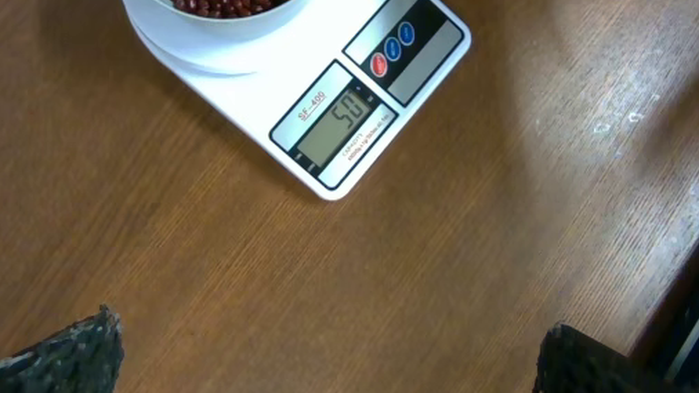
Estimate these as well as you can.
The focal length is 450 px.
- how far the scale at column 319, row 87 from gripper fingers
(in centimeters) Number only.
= 21.7
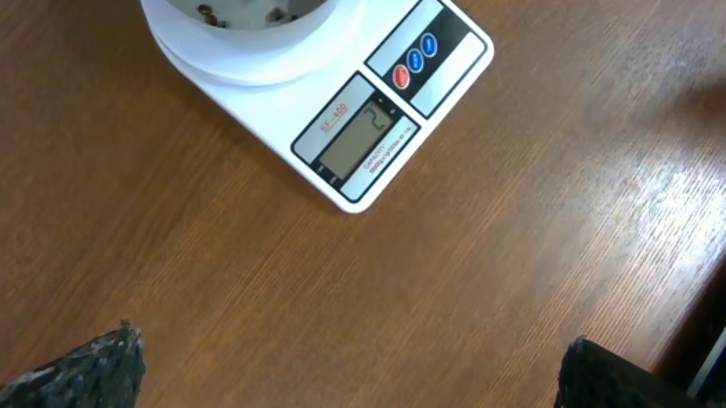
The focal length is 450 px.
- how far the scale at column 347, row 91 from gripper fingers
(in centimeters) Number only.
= 21.9
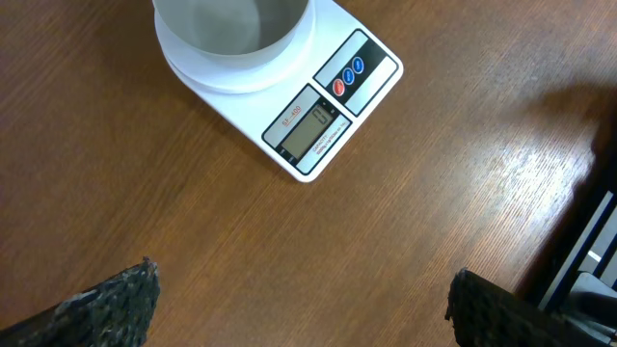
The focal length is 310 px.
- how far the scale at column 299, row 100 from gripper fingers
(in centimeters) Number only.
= 21.8
